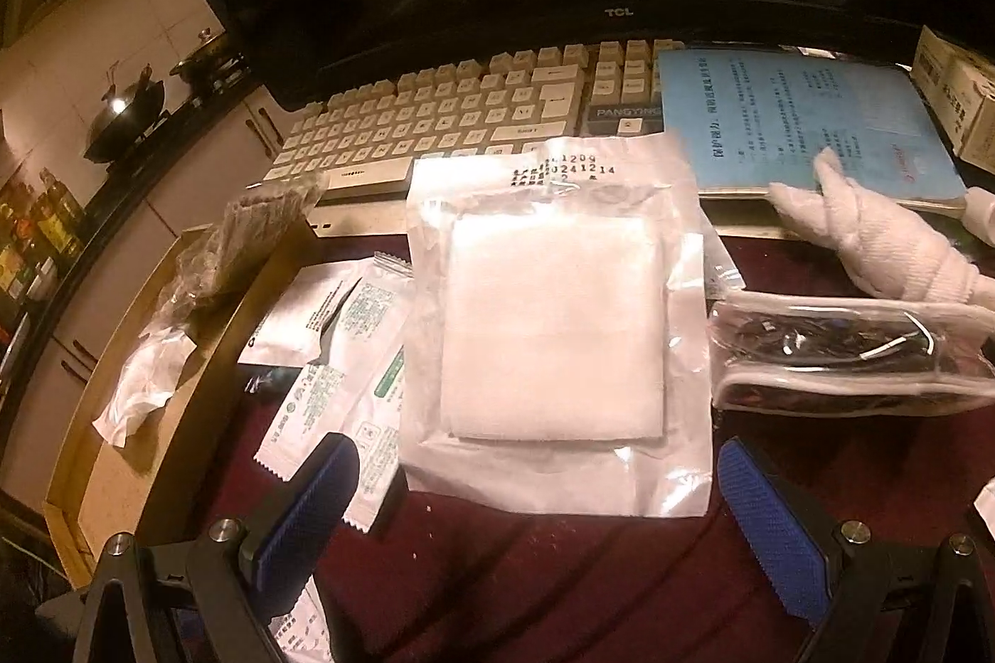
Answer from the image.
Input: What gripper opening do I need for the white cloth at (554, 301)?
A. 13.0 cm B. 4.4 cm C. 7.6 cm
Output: C. 7.6 cm
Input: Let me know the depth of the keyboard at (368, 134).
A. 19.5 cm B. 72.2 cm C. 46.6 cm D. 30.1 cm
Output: D. 30.1 cm
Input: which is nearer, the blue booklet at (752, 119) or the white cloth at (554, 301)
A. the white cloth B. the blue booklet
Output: A. the white cloth
